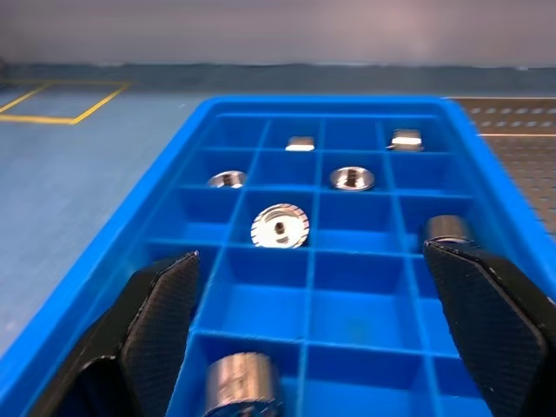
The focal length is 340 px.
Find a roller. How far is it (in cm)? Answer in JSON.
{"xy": [240, 382], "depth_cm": 14.9}
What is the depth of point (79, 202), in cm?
35.5
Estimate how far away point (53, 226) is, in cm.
32.8
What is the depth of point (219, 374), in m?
0.154
